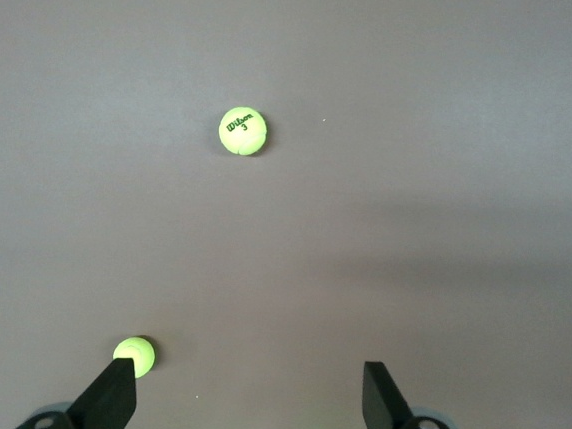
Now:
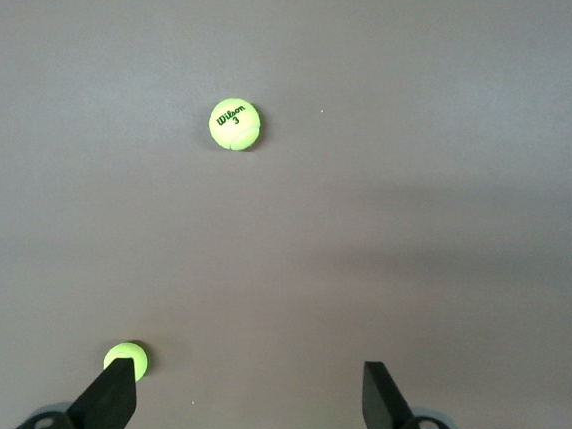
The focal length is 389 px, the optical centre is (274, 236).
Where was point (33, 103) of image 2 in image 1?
[53, 109]
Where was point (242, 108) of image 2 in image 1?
[250, 116]
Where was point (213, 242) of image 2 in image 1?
[220, 242]
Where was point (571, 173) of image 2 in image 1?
[556, 180]
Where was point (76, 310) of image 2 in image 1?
[87, 306]
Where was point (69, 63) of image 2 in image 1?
[88, 72]
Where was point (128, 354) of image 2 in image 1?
[135, 349]
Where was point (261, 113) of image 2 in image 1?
[267, 121]
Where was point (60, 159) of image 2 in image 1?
[76, 161]
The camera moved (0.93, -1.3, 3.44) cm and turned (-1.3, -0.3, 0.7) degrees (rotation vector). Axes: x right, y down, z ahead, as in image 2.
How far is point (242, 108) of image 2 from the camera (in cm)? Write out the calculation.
Same point in image 1: (250, 116)
Lens distortion: small
Corrected for the turn = (250, 116) rotated by (1.3, 0.3, -0.7) degrees = (250, 107)
Disparity in x = 250 - 242 = 8 px, too small to triangulate
Estimated depth ≈ 51.0 cm
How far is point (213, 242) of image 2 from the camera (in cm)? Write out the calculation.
Same point in image 1: (220, 242)
Lens distortion: small
Corrected for the turn = (220, 242) rotated by (1.3, 0.3, -0.7) degrees = (222, 234)
Disparity in x = 222 - 213 = 9 px, too small to triangulate
Estimated depth ≈ 61.0 cm
